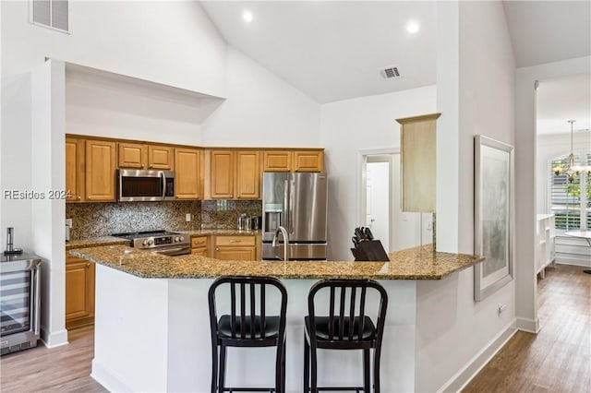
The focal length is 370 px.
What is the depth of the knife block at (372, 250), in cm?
275.8
